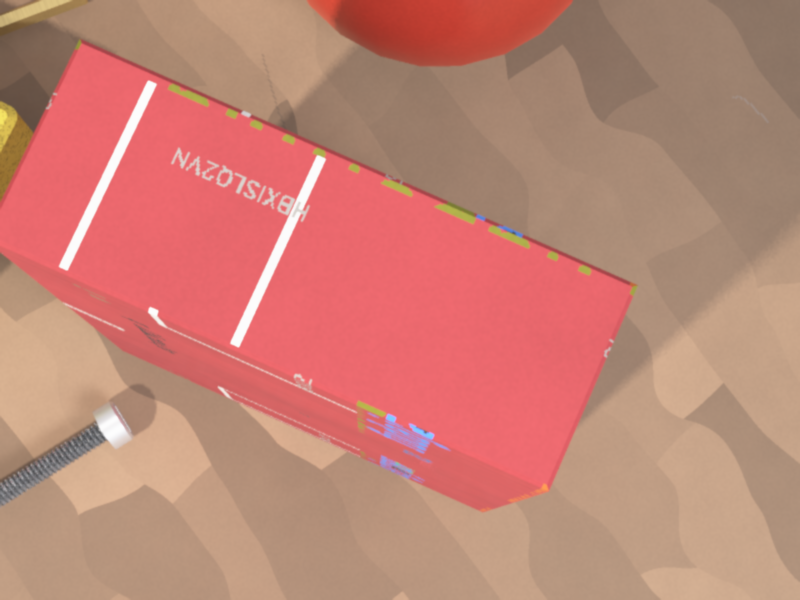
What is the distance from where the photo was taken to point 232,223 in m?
0.299

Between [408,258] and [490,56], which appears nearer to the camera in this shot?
[408,258]

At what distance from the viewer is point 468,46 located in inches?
17.13

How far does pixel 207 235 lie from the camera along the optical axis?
0.299m

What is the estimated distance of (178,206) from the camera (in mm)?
299

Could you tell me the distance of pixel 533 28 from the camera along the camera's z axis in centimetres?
44.0

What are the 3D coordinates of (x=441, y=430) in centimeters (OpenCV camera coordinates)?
(0.7, 2.1, 29.5)

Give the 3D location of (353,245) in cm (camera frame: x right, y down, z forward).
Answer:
(-0.8, -0.9, 29.9)

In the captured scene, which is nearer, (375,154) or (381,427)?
(381,427)

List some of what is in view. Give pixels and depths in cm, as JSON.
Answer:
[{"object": "box", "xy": [309, 283], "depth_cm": 29.8}]

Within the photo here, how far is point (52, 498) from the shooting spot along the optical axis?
1.524 ft

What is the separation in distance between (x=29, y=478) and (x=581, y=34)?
185 millimetres

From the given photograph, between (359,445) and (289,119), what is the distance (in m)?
0.107

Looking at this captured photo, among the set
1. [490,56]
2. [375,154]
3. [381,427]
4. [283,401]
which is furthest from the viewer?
[375,154]

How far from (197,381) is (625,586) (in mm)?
121

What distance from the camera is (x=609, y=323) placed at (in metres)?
0.298

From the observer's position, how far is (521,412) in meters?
0.296

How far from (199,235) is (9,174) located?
0.176 meters
